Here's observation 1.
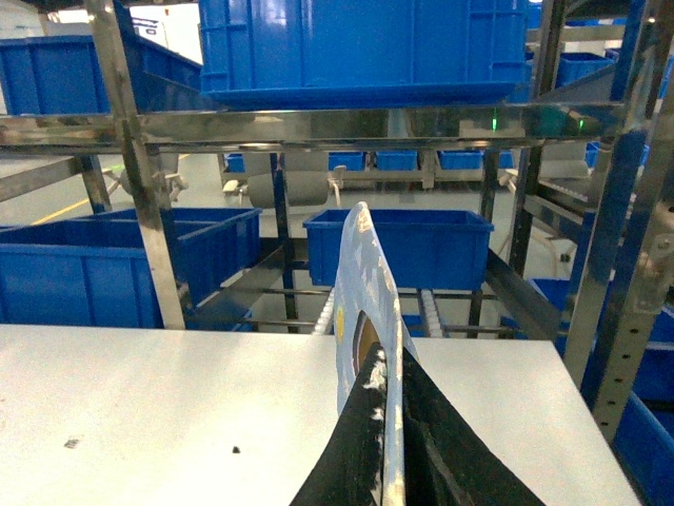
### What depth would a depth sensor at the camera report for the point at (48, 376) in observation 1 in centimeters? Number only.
63

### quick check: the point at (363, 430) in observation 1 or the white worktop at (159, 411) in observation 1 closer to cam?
point at (363, 430) in observation 1

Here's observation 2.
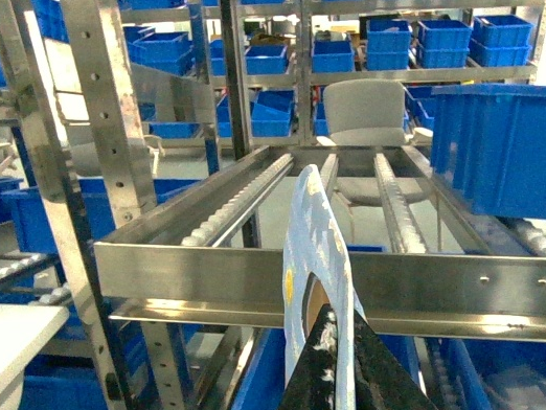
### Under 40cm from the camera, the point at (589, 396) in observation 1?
Nope

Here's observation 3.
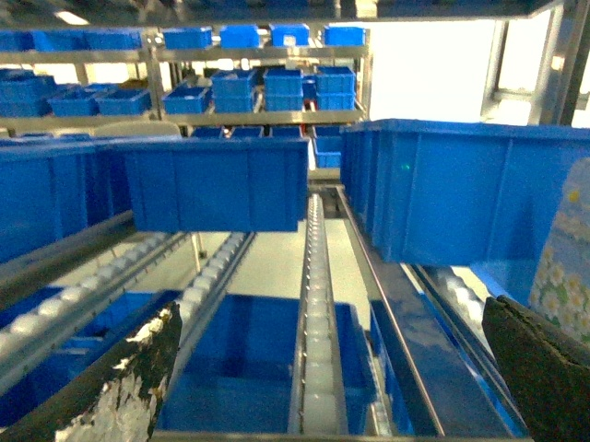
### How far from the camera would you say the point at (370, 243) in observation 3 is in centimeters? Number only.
53

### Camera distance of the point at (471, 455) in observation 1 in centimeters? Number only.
7

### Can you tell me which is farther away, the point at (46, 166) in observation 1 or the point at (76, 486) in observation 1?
point at (46, 166) in observation 1

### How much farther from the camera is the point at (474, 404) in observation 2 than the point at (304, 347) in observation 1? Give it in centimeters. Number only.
12

